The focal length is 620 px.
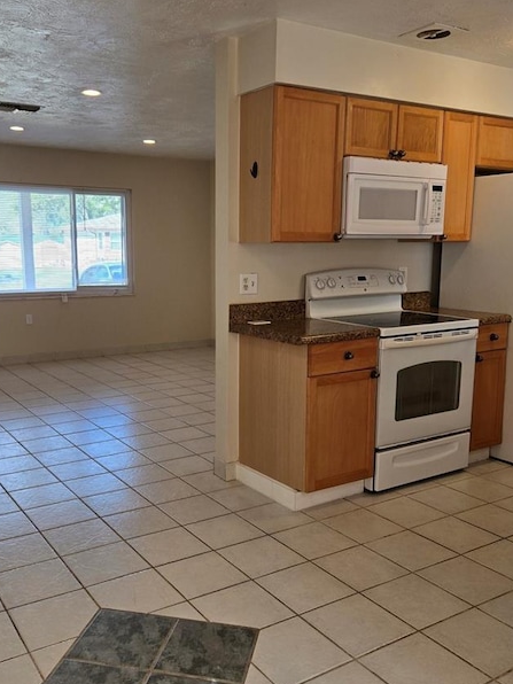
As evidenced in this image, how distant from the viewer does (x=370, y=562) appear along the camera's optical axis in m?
2.64

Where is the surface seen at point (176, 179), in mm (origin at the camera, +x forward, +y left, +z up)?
(7728, 1012, 2037)

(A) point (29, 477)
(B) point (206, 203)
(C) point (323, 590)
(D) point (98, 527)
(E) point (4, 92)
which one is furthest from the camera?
(B) point (206, 203)

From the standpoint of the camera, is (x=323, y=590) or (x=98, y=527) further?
(x=98, y=527)

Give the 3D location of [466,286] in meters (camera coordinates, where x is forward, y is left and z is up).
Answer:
(4.12, -1.36, 0.36)

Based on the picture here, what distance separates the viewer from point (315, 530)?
9.64ft

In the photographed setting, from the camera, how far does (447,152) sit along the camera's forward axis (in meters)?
3.79

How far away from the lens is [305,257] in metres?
3.66

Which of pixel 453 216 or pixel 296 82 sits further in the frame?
pixel 453 216

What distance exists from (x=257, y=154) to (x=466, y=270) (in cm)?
171

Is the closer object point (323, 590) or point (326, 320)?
point (323, 590)

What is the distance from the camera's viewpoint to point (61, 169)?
6874 millimetres

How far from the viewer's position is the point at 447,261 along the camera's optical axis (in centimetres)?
423

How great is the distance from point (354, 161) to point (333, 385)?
1189 mm

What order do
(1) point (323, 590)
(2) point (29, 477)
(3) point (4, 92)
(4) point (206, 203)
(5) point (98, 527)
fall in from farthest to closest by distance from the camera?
(4) point (206, 203)
(3) point (4, 92)
(2) point (29, 477)
(5) point (98, 527)
(1) point (323, 590)

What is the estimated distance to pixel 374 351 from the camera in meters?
3.23

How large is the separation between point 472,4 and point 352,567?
2.51 meters

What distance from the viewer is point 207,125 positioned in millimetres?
5544

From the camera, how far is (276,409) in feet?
10.6

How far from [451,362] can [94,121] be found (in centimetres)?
365

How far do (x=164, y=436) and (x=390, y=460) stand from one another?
5.51 feet

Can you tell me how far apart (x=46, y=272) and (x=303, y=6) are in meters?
4.99

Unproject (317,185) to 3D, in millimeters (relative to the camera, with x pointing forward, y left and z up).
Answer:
(3250, -314, 816)
